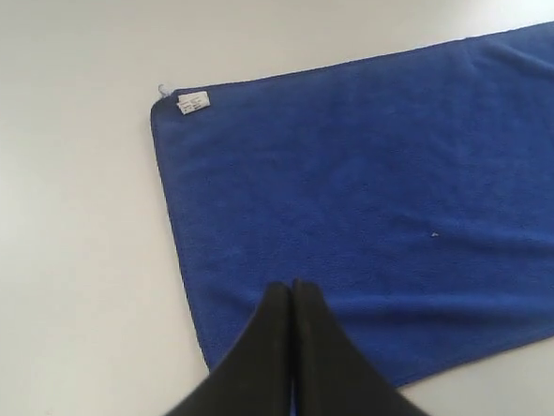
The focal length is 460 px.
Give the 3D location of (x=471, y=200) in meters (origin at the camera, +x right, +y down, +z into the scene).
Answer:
(0.164, -0.006, 0.389)

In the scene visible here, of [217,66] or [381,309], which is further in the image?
[217,66]

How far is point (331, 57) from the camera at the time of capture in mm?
461

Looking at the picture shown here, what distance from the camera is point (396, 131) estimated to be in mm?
418

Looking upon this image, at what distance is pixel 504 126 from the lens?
42.0 centimetres

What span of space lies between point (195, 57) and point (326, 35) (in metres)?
0.137

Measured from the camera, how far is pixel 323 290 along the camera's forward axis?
349 millimetres

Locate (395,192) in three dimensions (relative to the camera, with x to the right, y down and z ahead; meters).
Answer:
(0.100, -0.013, 0.391)

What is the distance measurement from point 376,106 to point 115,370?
309 millimetres

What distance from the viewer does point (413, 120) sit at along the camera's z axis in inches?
16.66

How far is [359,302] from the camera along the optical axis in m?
0.347

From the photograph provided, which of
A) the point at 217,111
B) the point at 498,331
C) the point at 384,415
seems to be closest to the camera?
the point at 384,415

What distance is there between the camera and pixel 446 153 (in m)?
0.408

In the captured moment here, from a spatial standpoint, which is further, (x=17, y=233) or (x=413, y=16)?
(x=413, y=16)

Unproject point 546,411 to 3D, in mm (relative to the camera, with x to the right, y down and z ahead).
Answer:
(184, 139, 320)

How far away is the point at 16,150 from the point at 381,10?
38.5 cm

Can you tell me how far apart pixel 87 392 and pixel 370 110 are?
1.057 feet

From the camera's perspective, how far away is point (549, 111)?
428 mm

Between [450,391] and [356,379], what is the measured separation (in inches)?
11.34

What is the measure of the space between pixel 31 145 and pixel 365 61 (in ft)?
1.040

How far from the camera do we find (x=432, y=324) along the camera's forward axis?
13.47 inches

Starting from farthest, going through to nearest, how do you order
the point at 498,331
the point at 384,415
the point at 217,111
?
the point at 217,111 → the point at 498,331 → the point at 384,415
